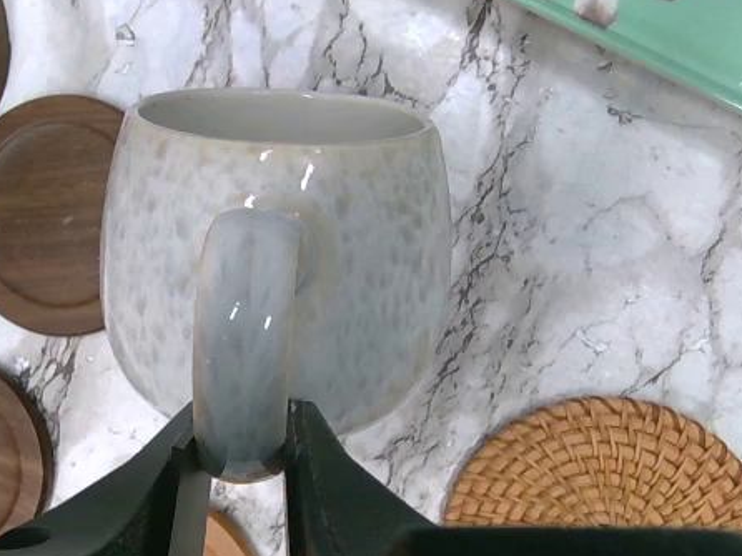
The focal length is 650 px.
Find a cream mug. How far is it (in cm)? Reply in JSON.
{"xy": [278, 218], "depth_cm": 11.3}
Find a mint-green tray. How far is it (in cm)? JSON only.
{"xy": [707, 10], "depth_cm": 20.8}
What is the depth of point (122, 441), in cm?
25.2
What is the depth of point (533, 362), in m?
0.228
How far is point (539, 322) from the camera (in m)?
0.226
